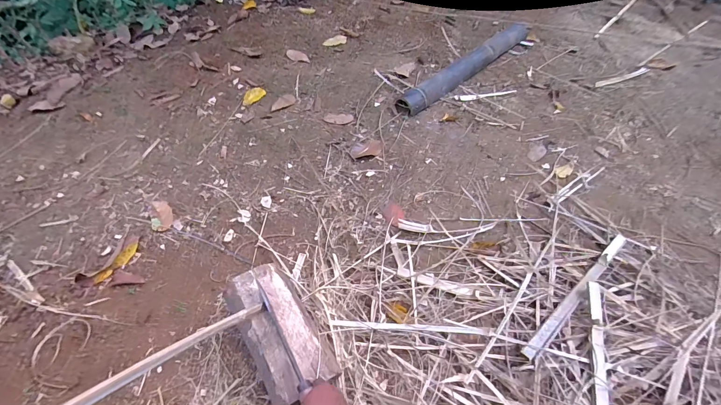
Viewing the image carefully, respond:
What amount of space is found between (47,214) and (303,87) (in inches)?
35.03

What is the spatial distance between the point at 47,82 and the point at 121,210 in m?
0.845

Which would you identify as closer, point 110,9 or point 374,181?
point 374,181

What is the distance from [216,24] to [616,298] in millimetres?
1910

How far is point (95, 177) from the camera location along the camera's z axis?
40.22 inches

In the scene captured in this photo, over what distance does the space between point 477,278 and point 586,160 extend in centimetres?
64.9

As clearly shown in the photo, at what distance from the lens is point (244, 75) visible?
1379mm

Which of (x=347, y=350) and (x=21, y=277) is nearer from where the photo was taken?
(x=347, y=350)

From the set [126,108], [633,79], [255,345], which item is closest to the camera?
[255,345]

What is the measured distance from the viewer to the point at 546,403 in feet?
2.233

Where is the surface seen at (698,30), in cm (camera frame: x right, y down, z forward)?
(172.6, -87.9, 176.0)

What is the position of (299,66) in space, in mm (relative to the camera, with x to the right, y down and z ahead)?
(-256, -570, 1438)

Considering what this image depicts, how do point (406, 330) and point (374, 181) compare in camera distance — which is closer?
point (406, 330)

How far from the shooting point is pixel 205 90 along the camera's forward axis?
130.8cm

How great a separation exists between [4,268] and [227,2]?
156.4 centimetres

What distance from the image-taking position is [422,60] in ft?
4.884

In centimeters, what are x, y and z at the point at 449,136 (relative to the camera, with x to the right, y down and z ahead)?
(31.2, -23.2, 120.2)

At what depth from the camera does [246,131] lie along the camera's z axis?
46.40 inches

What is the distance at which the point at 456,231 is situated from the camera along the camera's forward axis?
0.935 m

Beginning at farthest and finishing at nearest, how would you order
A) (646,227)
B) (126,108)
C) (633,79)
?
(633,79) > (126,108) > (646,227)

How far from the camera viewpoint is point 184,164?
3.499 feet

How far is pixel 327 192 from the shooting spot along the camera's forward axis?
3.347ft

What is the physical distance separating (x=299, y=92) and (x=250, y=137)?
294mm
